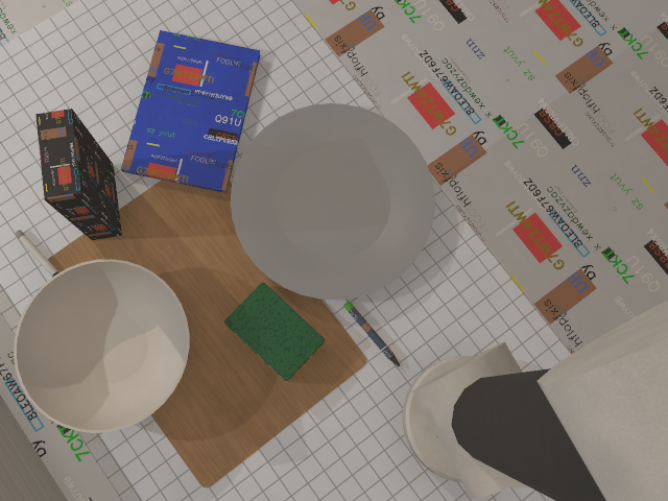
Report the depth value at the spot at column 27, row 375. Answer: around 82.5 cm
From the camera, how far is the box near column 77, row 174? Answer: around 74.7 cm
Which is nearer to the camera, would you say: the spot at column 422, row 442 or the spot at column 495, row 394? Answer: the spot at column 495, row 394
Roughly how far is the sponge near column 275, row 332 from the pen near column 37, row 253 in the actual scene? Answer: around 30.3 cm
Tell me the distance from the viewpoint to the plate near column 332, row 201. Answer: around 92.5 cm
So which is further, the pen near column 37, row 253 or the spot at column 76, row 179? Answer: the pen near column 37, row 253
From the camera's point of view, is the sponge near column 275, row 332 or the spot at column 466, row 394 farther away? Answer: the sponge near column 275, row 332
